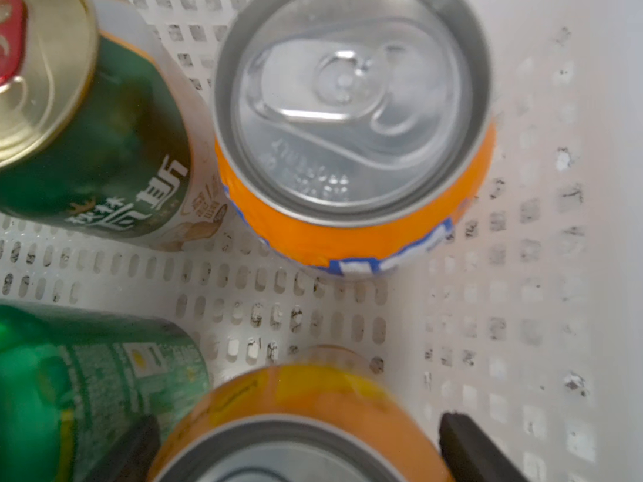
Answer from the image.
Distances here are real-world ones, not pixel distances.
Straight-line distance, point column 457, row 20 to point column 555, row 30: 5.3 cm.
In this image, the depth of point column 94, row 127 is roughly 8.3 cm.
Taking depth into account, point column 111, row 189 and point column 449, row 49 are 8.4 cm apart.
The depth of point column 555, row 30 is 10.7 cm.
